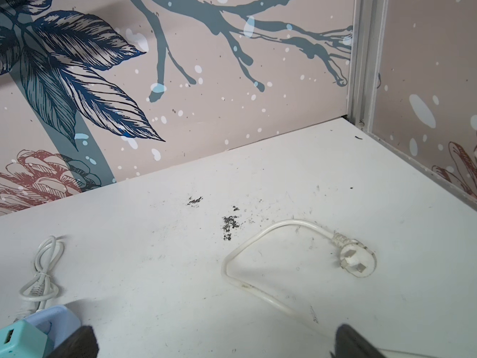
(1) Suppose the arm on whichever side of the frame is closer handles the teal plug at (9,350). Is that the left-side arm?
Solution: yes
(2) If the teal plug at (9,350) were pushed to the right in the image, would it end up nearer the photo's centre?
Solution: yes
